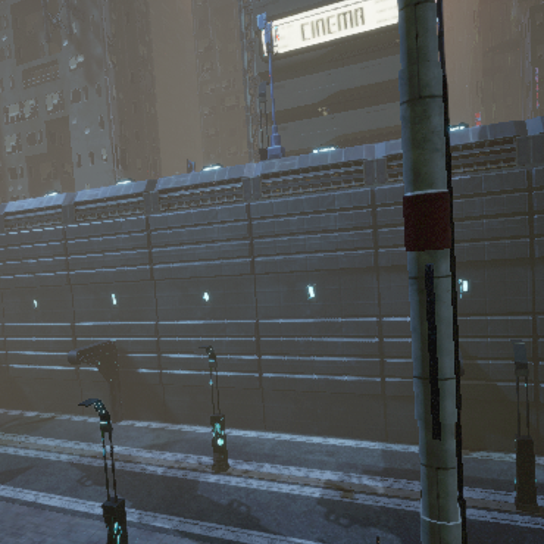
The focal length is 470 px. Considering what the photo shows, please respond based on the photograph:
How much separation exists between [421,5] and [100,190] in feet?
73.5

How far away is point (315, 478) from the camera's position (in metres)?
19.3

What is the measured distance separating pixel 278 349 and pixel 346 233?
6.63m

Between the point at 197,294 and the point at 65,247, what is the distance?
933 cm

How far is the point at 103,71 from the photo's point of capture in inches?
1664

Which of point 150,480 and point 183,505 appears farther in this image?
point 150,480

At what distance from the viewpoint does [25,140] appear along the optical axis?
149 ft

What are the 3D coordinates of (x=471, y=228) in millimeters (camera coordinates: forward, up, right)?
(21331, 1783, 8228)

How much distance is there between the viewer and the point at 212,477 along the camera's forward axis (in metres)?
19.6

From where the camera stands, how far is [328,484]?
18831 mm

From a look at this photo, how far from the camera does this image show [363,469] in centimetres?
2013

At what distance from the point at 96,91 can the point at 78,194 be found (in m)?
19.4

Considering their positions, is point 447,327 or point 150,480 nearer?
point 447,327

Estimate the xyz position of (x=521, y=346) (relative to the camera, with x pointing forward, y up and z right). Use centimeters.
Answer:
(1714, -255, 826)

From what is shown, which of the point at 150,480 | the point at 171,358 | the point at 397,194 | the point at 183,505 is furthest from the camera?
the point at 171,358

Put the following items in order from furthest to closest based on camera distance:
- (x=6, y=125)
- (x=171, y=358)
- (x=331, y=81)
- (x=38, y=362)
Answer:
(x=6, y=125) > (x=331, y=81) > (x=38, y=362) > (x=171, y=358)

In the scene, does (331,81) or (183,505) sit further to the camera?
(331,81)

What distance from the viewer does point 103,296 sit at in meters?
27.1

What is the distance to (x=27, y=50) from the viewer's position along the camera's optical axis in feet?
152

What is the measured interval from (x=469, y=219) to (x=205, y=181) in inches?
504

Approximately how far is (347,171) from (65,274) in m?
17.5

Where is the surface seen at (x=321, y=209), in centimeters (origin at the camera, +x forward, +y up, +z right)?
(2304, 293, 218)

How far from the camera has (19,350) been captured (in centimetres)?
2933
